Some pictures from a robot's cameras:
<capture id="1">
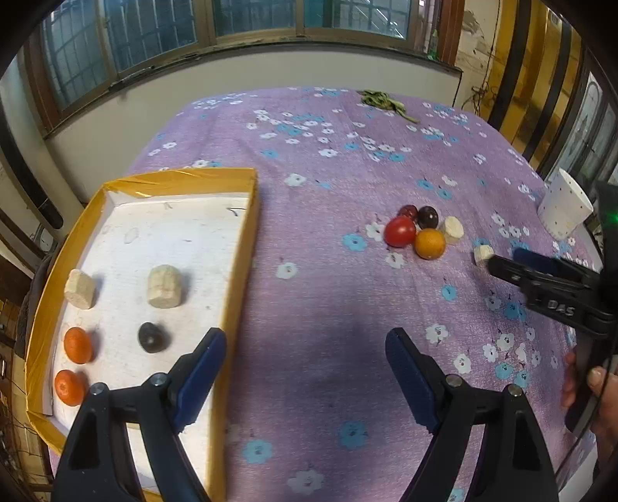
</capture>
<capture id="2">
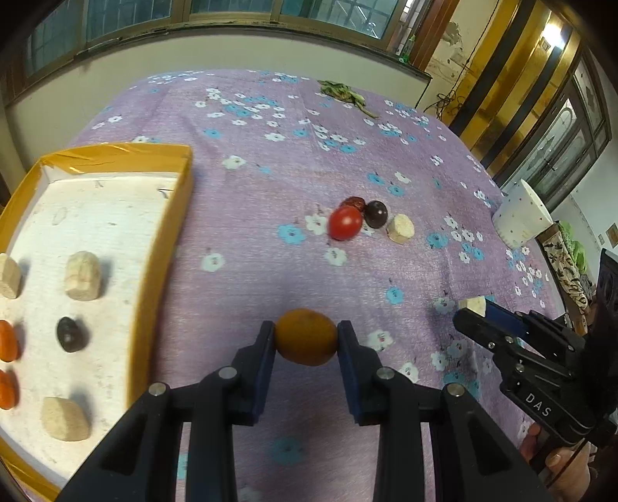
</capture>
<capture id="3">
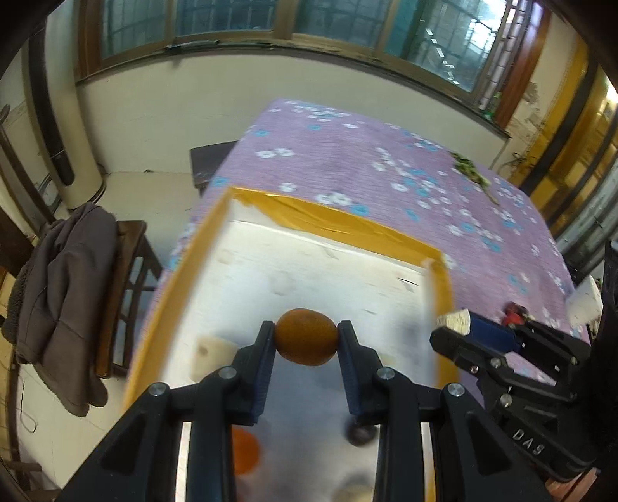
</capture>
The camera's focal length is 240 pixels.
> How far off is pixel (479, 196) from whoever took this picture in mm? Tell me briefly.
Roughly 424 mm from the viewpoint.
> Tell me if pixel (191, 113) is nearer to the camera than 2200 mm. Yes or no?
yes
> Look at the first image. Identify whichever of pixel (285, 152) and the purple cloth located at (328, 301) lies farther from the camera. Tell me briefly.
Pixel (285, 152) is the more distant one.
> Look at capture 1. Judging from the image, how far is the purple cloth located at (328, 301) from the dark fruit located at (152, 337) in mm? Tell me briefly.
~147 mm
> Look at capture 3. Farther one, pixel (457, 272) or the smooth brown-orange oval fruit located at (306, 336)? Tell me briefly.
Pixel (457, 272).
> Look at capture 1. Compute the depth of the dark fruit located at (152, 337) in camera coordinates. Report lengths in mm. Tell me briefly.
It's 148 mm away.
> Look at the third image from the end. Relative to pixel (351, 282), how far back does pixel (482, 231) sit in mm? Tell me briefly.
Roughly 40 mm.
